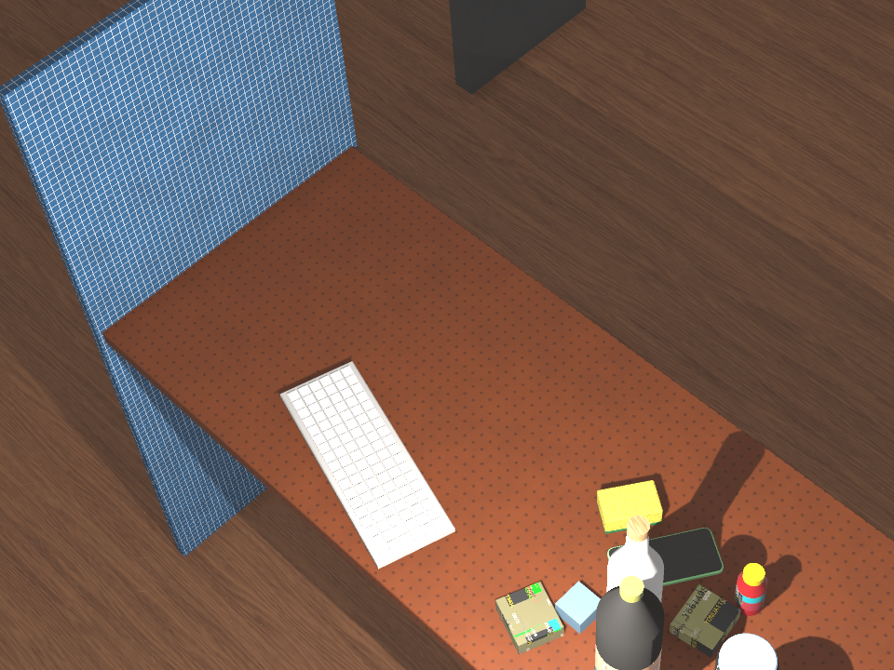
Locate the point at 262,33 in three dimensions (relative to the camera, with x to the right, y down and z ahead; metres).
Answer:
(-0.295, -0.480, 2.621)

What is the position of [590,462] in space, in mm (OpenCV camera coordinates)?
(222, 197, 2543)

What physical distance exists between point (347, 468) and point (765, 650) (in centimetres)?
71.5

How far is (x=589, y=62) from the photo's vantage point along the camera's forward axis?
4135 mm

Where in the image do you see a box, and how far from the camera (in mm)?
[529,618], 2359 mm

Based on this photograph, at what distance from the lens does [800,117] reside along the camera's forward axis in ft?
13.05

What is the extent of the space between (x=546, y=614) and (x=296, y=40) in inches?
40.20

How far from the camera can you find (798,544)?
7.988ft

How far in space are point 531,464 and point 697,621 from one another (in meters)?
0.37

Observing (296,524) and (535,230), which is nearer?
(296,524)

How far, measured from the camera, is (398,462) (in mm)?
2545

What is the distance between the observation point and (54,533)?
11.203 feet

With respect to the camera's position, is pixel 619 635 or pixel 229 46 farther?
pixel 229 46

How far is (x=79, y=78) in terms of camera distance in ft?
7.83

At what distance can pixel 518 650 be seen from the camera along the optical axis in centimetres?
235.0

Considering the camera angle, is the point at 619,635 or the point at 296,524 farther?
the point at 296,524

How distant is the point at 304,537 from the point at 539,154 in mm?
1156

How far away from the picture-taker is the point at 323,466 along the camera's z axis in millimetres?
2552
